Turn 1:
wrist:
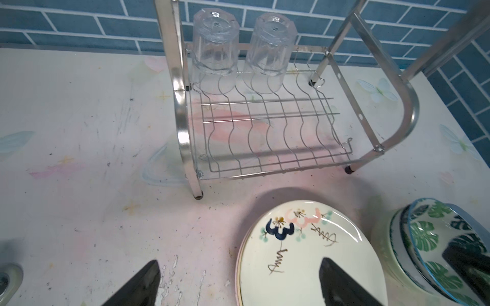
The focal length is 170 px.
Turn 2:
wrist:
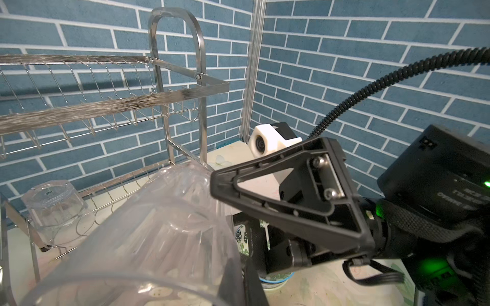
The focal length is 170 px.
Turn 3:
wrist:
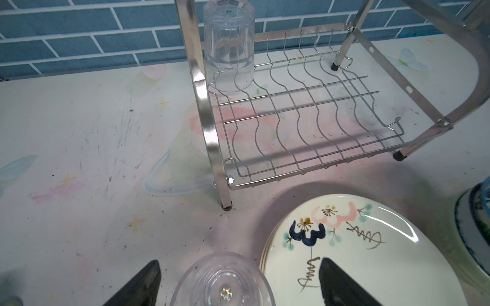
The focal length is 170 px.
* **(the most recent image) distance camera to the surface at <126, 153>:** 29.5cm
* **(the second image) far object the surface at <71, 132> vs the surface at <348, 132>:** The surface at <348, 132>
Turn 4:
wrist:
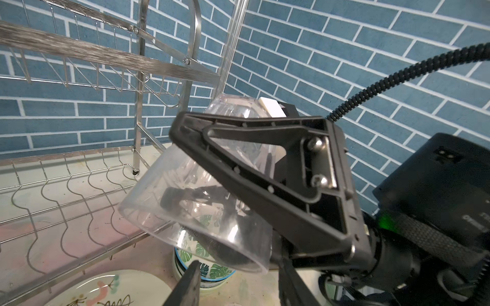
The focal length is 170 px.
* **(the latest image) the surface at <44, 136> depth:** 43.1cm
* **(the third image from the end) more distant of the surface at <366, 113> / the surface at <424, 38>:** The surface at <366, 113>
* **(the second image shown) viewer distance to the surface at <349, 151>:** 57.7cm
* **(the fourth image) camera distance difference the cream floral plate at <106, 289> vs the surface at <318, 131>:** 16.1cm
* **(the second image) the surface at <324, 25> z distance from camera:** 51.1cm
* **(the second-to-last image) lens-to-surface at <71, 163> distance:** 28.6cm
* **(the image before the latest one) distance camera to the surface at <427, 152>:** 30.6cm
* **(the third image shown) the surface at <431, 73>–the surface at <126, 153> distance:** 67.2cm
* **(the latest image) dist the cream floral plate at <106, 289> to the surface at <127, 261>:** 7.2cm
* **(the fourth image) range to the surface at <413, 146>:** 45.0cm
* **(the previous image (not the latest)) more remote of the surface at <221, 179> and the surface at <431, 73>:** The surface at <431, 73>
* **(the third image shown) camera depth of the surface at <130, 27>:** 36.0cm
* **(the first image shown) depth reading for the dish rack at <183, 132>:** 17.1cm
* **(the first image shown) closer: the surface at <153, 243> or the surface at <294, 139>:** The surface at <153, 243>
